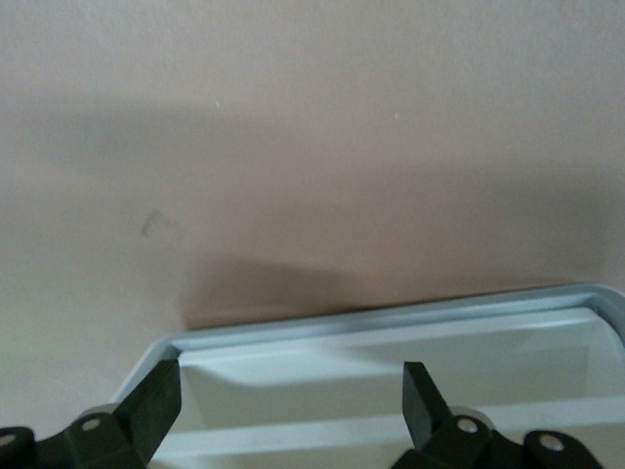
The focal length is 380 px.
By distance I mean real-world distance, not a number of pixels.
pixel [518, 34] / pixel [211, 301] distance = 0.226 m
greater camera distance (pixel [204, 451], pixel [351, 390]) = pixel [351, 390]
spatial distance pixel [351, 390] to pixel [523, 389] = 0.104 m
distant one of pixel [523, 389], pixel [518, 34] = pixel [523, 389]
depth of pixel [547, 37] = 0.177 m
